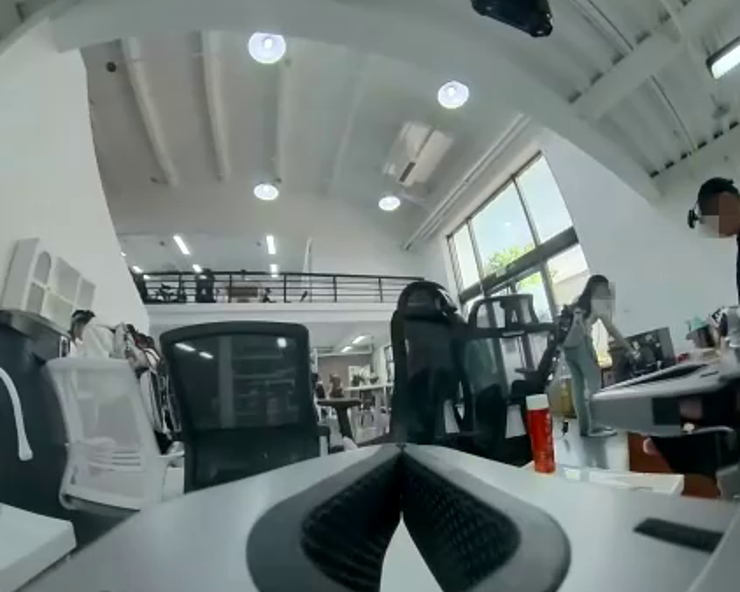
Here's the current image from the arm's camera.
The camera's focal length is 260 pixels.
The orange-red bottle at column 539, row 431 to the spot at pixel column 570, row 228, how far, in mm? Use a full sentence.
The orange-red bottle at column 539, row 431 and the spot at pixel column 570, row 228 sit about 3744 mm from each other.

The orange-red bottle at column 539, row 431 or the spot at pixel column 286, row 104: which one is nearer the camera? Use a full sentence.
The orange-red bottle at column 539, row 431 and the spot at pixel column 286, row 104 differ in depth, and the closer of them is the orange-red bottle at column 539, row 431.

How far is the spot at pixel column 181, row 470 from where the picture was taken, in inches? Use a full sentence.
Relative to the camera, the spot at pixel column 181, row 470 sits at a depth of 27.1 in.

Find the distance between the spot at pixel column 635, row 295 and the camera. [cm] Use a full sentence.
Measured from the camera, the spot at pixel column 635, row 295 is 225.6 cm away.

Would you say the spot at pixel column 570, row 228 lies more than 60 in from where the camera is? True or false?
True.

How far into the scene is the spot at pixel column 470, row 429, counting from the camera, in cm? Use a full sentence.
The camera is separated from the spot at pixel column 470, row 429 by 110.0 cm.

